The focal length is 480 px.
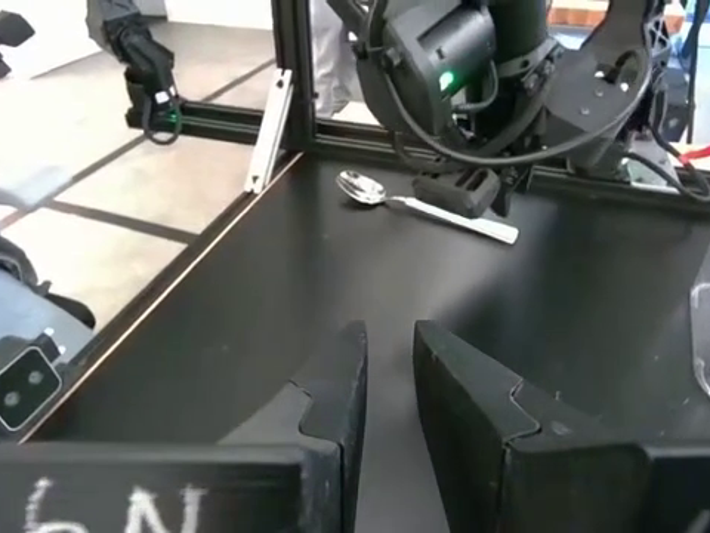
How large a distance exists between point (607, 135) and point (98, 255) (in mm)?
1964

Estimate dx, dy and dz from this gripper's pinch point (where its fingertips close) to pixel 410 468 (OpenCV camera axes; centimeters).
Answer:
(2.4, 10.8, 18.8)

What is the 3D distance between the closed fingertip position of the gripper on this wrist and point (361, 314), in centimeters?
29.3

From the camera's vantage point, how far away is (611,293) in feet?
1.36

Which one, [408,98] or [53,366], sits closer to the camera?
[408,98]

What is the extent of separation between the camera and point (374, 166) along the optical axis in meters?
0.60

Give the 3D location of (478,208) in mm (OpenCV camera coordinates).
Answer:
(82, -39, 320)

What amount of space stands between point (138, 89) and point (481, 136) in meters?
0.55

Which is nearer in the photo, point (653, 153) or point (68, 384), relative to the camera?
point (68, 384)

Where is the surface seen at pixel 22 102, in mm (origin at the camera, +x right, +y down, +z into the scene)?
(-2235, -1100, 3179)

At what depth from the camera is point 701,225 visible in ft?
1.60

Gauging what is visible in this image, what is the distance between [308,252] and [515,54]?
25.6 cm

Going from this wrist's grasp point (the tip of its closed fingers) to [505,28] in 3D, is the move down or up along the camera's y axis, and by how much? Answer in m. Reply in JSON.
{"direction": "up", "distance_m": 0.157}

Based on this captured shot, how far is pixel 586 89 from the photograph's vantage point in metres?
0.32

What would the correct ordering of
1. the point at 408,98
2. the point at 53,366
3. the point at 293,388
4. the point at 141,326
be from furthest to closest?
the point at 141,326 → the point at 53,366 → the point at 408,98 → the point at 293,388

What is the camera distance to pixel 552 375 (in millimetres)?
350

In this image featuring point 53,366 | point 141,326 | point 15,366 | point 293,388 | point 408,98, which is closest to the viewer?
point 293,388

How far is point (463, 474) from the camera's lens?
7.4 cm

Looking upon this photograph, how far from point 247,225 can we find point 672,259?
0.42 metres

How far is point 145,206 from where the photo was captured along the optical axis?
2156 mm

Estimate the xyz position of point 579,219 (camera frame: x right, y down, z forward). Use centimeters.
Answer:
(23.6, -4.9, 50.3)

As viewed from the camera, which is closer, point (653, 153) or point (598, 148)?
point (598, 148)

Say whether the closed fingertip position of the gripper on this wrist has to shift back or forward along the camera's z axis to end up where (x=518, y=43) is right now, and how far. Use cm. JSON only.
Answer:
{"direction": "forward", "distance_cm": 17.9}

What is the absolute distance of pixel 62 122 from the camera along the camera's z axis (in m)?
2.90

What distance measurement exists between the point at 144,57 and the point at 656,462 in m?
0.75

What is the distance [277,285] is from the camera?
434 millimetres

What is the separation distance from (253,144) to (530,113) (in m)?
0.43
